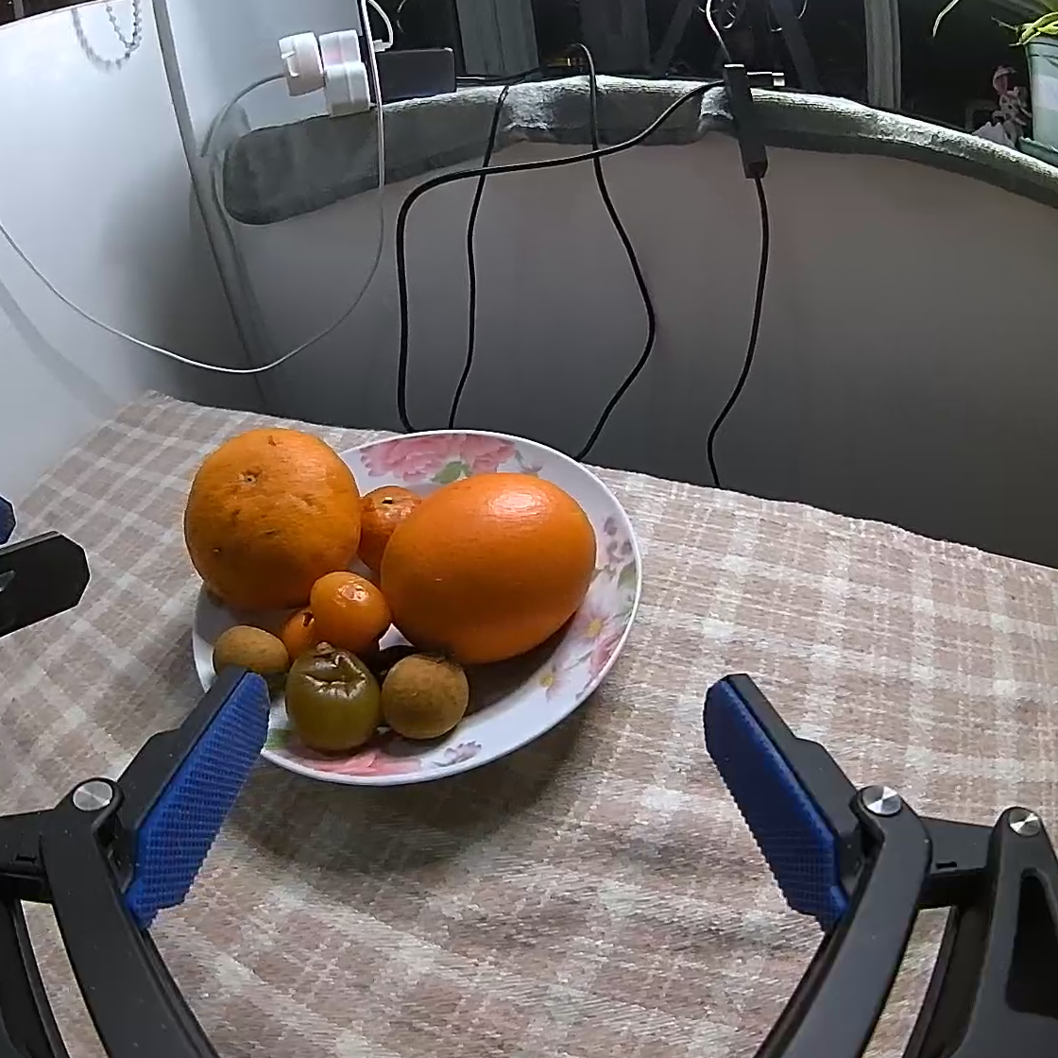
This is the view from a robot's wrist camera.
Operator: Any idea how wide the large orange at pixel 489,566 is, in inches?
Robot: Maybe 2.8 in.
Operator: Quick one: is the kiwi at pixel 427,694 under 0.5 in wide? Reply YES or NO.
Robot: NO.
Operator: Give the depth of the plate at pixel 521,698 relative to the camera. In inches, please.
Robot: Its depth is about 7.3 in.
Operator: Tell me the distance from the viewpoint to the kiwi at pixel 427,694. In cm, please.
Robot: I'd say 16.8 cm.
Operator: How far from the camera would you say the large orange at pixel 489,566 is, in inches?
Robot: Approximately 7.0 in.
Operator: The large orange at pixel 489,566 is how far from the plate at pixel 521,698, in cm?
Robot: Estimated: 4.7 cm.
